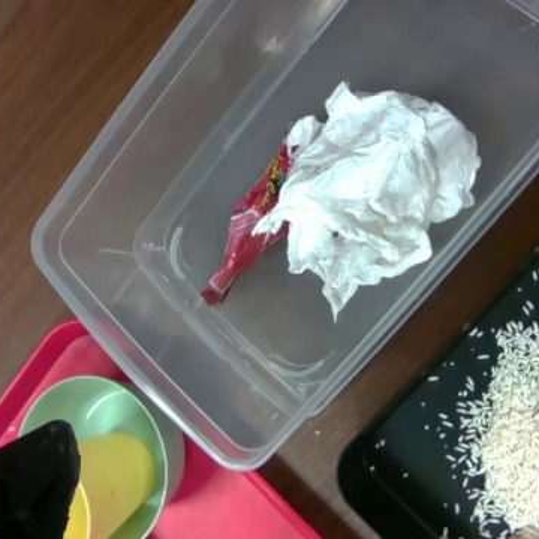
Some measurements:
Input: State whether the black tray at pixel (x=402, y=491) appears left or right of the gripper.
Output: Relative to the gripper, the black tray at pixel (x=402, y=491) is on the right.
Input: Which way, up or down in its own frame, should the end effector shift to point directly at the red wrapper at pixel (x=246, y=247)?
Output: For pointing at the red wrapper at pixel (x=246, y=247), the required vertical shift in the gripper frame is down.
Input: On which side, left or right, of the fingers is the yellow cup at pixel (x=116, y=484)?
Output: From the hand's current position, the yellow cup at pixel (x=116, y=484) is to the left.
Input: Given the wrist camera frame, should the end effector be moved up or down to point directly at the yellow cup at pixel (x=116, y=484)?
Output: For pointing at the yellow cup at pixel (x=116, y=484), the required shift in the wrist image is down.
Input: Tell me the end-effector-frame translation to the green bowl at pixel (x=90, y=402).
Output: The TCP reaches the green bowl at pixel (x=90, y=402) after a tool-frame translation of 157mm left, 157mm down and 199mm forward.
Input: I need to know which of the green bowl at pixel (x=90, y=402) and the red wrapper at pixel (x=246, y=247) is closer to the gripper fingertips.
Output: Measured against the green bowl at pixel (x=90, y=402) and the red wrapper at pixel (x=246, y=247), the gripper tips sit closer to the red wrapper.
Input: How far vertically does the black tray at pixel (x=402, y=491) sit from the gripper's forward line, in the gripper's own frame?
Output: Viewed through the wrist-mounted camera, the black tray at pixel (x=402, y=491) is displaced vertically from the gripper's boresight by 190mm down.
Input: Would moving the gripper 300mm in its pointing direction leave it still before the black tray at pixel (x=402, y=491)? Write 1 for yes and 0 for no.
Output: 0
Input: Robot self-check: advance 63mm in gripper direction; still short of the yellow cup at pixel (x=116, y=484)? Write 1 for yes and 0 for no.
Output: 1
